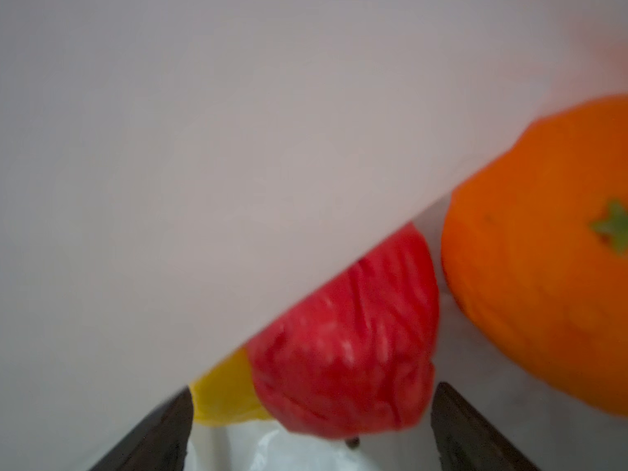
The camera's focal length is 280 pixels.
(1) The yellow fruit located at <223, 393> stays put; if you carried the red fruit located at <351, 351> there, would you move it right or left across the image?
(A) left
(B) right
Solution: (A)
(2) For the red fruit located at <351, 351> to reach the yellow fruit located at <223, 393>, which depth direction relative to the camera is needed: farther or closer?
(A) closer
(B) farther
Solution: (B)
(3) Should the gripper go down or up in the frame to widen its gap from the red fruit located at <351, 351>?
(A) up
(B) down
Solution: (B)
